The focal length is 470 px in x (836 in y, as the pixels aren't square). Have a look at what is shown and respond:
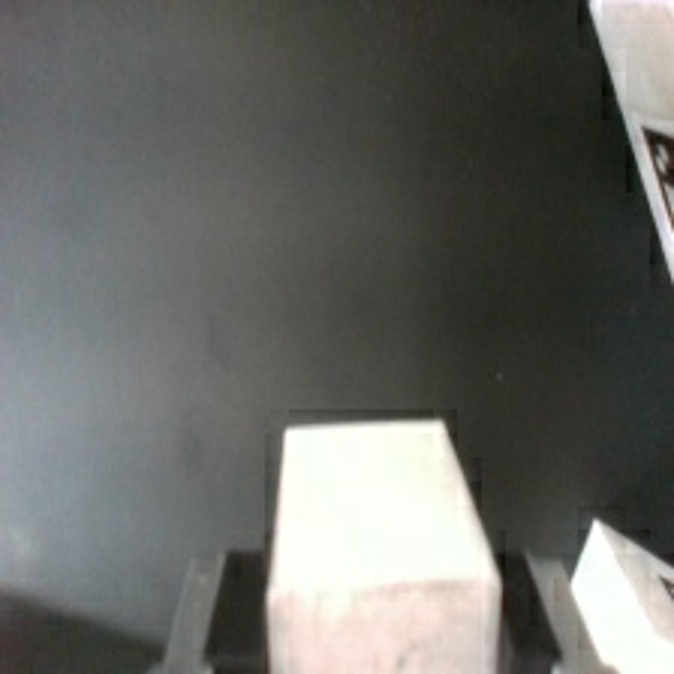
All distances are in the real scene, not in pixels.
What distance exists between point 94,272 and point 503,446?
4.67 inches

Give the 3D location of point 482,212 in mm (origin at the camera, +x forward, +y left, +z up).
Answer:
(128, -38, 18)

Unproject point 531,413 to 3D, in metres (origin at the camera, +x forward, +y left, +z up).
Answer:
(0.141, -0.056, -0.014)

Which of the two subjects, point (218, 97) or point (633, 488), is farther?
point (633, 488)

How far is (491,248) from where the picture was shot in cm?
13.0

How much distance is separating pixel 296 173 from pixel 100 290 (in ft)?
0.182

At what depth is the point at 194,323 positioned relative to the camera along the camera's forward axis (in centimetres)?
13.1

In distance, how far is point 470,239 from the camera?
130 millimetres

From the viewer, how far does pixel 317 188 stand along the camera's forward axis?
12.5 centimetres

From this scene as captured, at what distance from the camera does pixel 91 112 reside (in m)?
0.118

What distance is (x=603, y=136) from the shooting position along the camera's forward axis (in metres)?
0.126

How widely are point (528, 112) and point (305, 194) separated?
0.194 ft

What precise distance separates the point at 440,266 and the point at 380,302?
17mm

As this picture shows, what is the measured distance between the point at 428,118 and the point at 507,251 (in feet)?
0.100

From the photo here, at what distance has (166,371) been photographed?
13.3 centimetres

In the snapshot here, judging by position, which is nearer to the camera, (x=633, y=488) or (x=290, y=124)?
(x=290, y=124)

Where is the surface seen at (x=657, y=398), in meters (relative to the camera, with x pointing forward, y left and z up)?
(0.142, -0.094, -0.011)

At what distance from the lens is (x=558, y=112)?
0.124 meters

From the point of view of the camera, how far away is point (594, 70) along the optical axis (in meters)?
0.123

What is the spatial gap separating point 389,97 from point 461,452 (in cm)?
6.3
